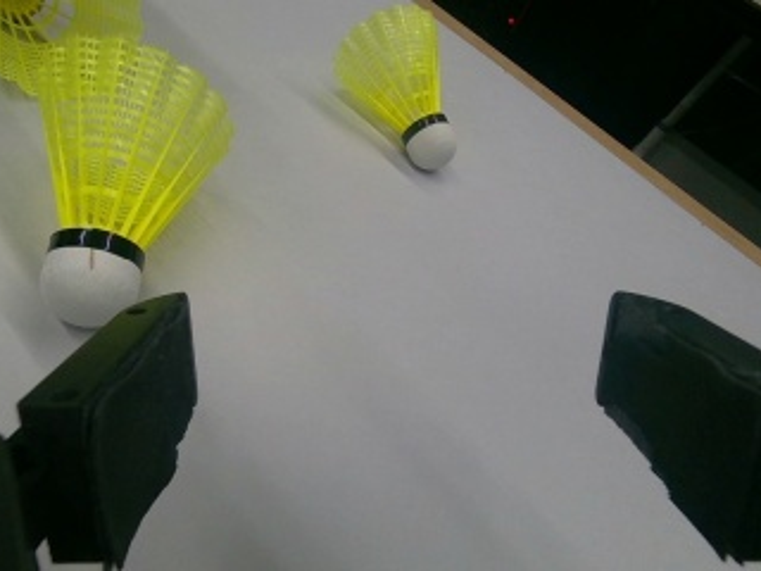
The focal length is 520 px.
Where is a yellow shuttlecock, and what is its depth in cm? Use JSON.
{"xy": [388, 53], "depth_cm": 27.3}
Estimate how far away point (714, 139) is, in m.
1.46
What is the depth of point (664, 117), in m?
1.49
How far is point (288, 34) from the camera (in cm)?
33.9
